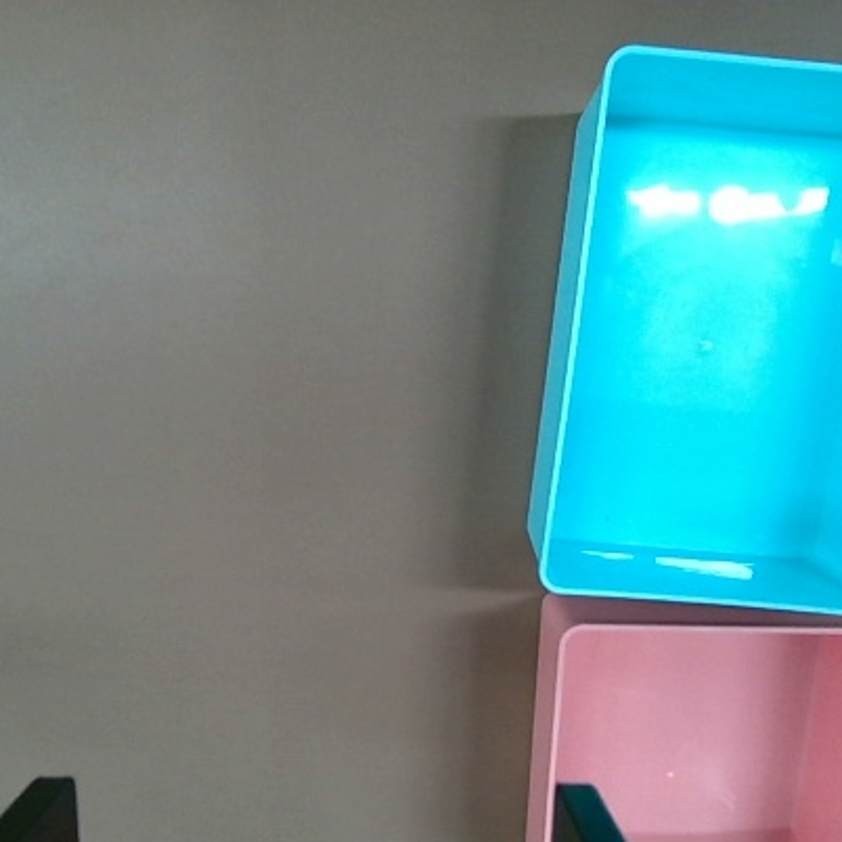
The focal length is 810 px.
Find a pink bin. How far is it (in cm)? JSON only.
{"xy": [740, 748], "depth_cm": 63.1}
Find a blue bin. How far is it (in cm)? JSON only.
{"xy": [782, 225], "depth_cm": 54.2}
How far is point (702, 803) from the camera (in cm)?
64.3
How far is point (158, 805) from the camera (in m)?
0.636
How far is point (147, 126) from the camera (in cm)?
52.3
